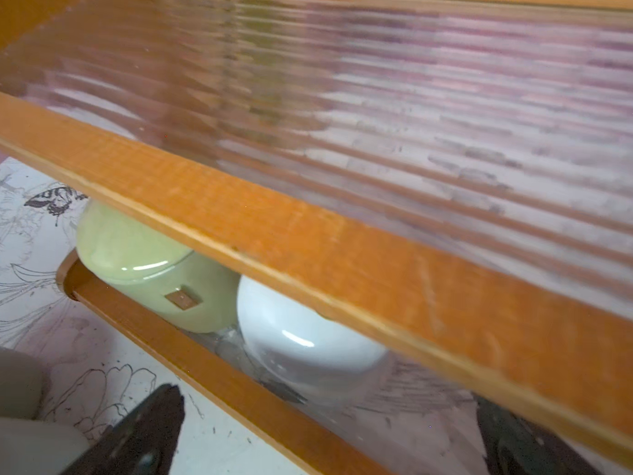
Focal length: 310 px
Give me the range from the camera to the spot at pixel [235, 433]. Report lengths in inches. Around 7.8 in.
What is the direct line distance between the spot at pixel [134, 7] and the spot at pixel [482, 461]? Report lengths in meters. Around 0.303 m.
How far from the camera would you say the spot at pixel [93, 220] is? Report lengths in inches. Around 6.4 in.
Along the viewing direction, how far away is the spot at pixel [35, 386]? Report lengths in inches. Around 8.9 in.
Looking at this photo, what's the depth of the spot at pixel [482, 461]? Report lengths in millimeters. Around 170 mm.
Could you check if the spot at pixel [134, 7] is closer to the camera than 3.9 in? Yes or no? No.
